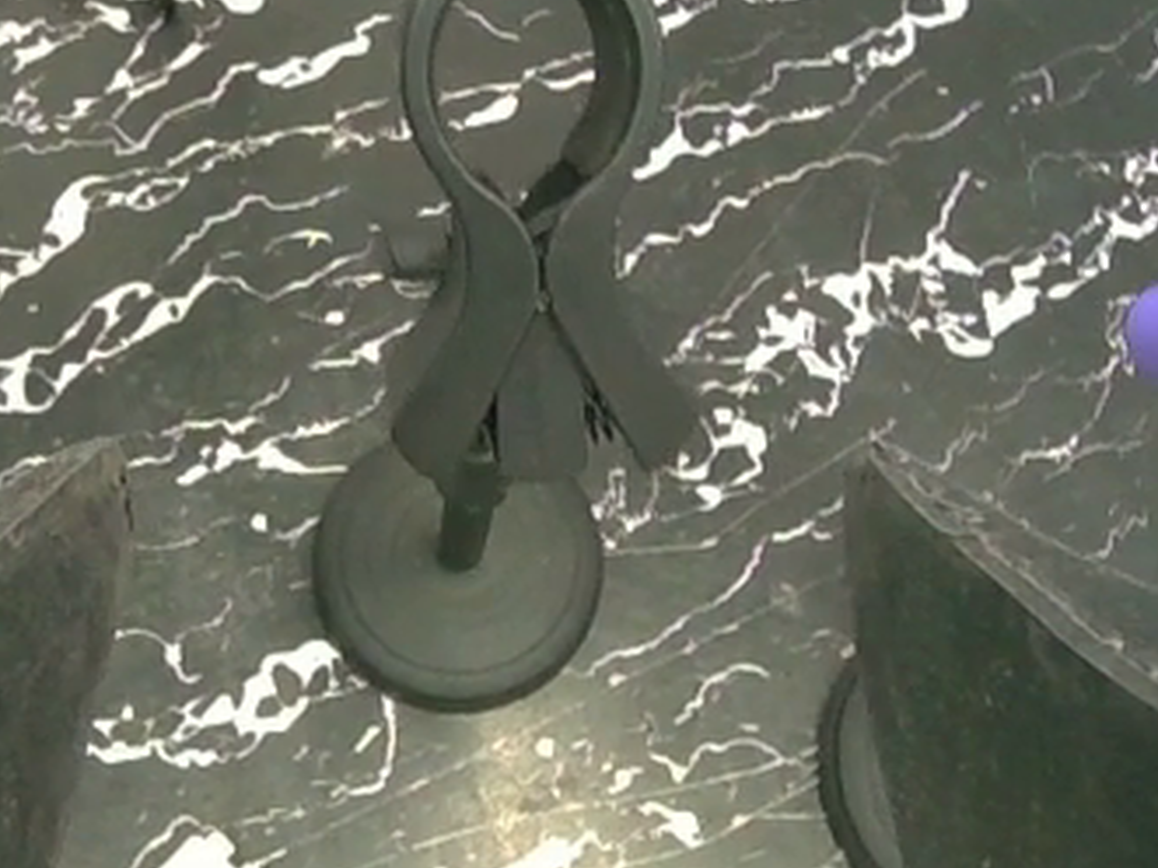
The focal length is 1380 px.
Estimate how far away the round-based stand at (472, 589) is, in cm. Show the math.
Actual size: about 10.6 cm
Edges: (315, 560), (593, 612)
Size in the image = sqrt((593 - 315)^2 + (612 - 560)^2) = 283 px
Depth = focal length * actual size / size in the image = 1380 * 10.6 / 283 = 51.7 cm
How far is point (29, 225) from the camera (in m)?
0.58
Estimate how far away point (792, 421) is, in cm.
56.3
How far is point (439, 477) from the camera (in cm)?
24.0
